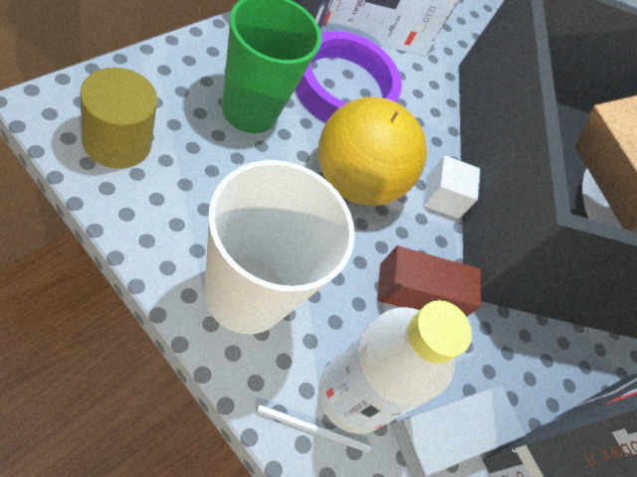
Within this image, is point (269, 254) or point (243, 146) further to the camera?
point (243, 146)

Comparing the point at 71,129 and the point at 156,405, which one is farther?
the point at 156,405

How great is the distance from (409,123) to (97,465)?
0.931 m

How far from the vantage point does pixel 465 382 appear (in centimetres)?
45.6

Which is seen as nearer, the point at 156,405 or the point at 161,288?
the point at 161,288

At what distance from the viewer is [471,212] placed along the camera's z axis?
51.5cm

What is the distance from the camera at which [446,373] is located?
0.334 meters

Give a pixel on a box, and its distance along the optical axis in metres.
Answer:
(427, 281), 0.446 metres

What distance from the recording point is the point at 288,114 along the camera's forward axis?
526 mm

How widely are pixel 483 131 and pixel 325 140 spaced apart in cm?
15.3

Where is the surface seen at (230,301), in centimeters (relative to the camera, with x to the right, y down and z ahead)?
(-5.3, 3.8, 37.1)

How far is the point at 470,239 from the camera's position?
1.656ft

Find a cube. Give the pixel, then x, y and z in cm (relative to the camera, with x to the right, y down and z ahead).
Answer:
[452, 187], at (10.8, -4.1, 49.8)

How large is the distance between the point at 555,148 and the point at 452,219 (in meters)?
0.121

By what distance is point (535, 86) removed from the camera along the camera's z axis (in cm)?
46.1

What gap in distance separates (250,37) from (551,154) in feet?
0.784

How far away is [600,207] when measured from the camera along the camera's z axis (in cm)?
57.5

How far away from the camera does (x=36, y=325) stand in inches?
46.51

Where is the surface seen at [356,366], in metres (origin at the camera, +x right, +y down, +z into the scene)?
(0.022, 0.074, 0.356)
